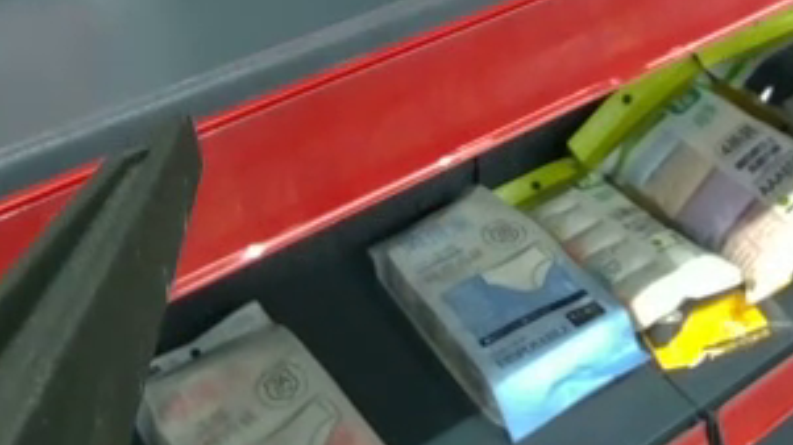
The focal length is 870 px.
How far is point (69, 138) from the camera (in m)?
0.216
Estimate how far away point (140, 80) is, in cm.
23.1
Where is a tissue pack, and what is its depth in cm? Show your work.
Position in the image: (520, 319)
Edges: (442, 356), (569, 258)
Span in the image = sqrt((569 - 442)^2 + (356 - 258)^2) = 160 px
Physical span ≈ 12.5 cm
Distance = focal length * physical span / span in the image = 870 * 12.5 / 160 = 68.0 cm
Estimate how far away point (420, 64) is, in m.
0.254
